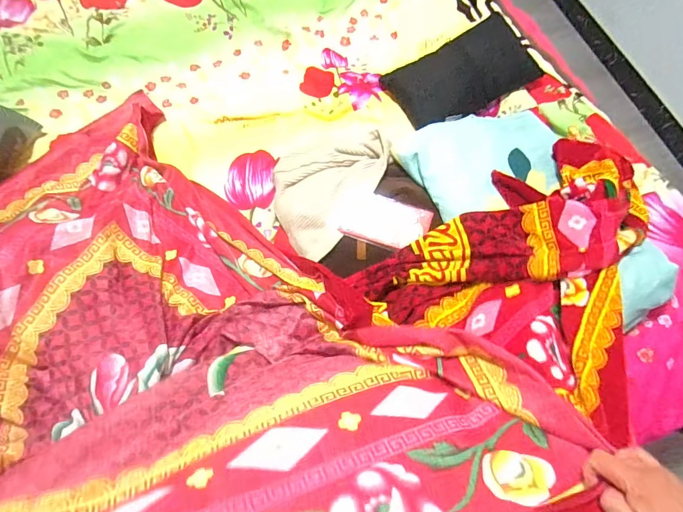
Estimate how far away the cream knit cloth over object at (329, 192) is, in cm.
90.2
